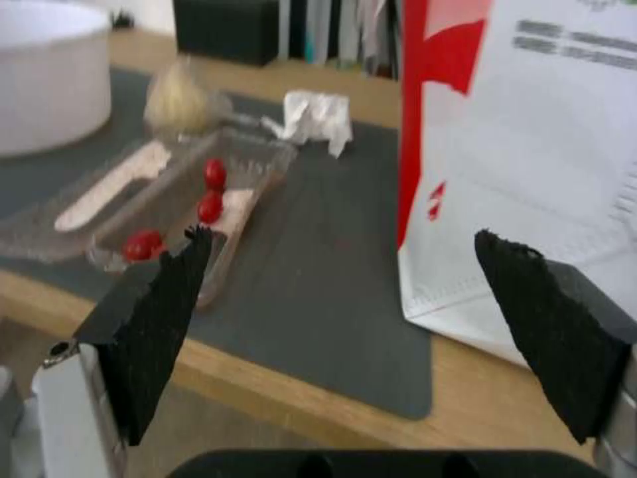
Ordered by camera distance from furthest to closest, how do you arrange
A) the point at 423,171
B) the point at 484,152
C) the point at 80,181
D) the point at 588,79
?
the point at 80,181
the point at 423,171
the point at 484,152
the point at 588,79

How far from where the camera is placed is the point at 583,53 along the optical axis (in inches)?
6.40

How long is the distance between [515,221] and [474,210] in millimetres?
24

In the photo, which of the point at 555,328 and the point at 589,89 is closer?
the point at 555,328

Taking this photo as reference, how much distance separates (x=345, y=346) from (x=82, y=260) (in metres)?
0.216

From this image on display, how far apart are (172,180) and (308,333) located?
0.175 m

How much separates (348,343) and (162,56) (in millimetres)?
682

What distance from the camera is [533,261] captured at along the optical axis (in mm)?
92

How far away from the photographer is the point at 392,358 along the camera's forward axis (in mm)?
235

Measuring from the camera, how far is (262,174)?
1.238ft

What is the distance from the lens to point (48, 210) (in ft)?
0.961

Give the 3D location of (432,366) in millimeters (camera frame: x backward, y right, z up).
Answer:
(-236, 81, -69)

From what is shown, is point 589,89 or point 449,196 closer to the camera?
point 589,89

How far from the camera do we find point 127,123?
17.09 inches

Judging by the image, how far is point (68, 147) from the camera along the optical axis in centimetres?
37.2

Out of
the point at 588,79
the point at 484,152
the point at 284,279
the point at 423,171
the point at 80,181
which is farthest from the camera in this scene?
the point at 80,181

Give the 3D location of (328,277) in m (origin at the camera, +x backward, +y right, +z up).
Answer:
(-0.281, 0.007, -0.025)

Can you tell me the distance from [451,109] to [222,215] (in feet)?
0.671

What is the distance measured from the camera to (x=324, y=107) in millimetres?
459

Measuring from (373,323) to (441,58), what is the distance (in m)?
0.148

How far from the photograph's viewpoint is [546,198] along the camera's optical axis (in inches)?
7.38

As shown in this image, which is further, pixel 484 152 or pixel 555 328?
pixel 484 152

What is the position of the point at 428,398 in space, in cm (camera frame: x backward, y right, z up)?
(-21.8, 7.2, -8.0)
